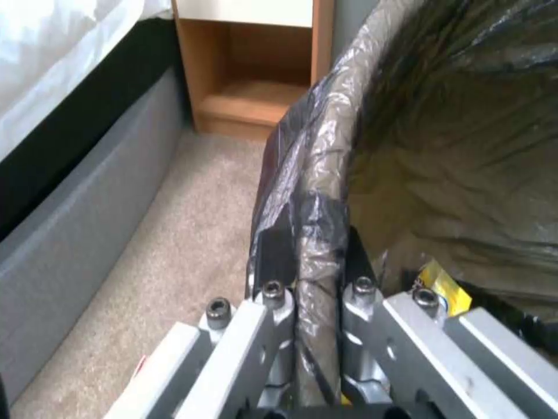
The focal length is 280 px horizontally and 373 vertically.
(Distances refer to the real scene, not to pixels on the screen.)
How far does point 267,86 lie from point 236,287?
23.24 inches

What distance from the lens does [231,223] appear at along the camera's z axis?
0.725 meters

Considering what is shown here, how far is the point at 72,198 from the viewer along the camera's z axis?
519 millimetres

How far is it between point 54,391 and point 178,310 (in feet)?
0.747

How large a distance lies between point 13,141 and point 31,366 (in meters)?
0.298

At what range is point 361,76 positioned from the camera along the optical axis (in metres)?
0.117

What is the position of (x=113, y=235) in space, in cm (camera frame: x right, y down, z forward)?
(-36.4, 4.2, 62.7)

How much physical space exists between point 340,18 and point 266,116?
359 millimetres

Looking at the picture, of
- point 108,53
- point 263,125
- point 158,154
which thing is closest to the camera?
point 108,53

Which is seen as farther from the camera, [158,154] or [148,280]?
[158,154]

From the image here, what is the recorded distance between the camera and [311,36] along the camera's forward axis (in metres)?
1.002

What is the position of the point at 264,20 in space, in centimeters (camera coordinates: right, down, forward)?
(-3.2, -34.3, 68.4)

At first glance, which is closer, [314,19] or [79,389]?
[79,389]

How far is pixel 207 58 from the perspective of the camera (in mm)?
921

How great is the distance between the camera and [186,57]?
81.6 cm

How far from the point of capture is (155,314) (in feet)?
1.921

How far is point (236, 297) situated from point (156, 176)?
35.5cm

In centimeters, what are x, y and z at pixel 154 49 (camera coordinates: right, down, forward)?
(-30.8, -30.2, 70.8)

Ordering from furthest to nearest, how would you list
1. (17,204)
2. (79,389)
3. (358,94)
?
(79,389)
(17,204)
(358,94)

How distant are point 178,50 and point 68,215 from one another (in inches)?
18.47

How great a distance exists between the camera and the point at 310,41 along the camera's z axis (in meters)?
1.012

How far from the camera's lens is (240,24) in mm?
1038
